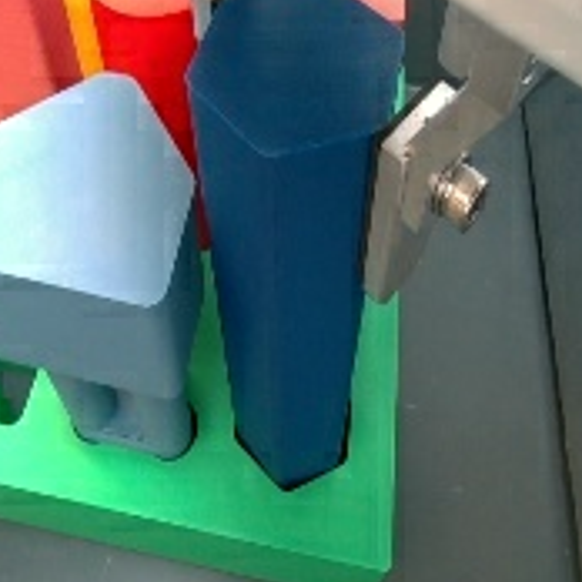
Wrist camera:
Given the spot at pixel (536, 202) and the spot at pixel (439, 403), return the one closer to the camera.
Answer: spot at pixel (439, 403)
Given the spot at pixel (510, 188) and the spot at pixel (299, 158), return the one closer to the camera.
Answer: spot at pixel (299, 158)
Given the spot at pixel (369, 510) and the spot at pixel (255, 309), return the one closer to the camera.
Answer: spot at pixel (255, 309)
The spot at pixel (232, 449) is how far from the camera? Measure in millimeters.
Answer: 212
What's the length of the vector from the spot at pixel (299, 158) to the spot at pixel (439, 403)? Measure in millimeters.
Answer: 200
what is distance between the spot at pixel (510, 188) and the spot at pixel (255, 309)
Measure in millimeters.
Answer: 264
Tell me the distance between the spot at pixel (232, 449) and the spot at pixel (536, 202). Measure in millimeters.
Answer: 244
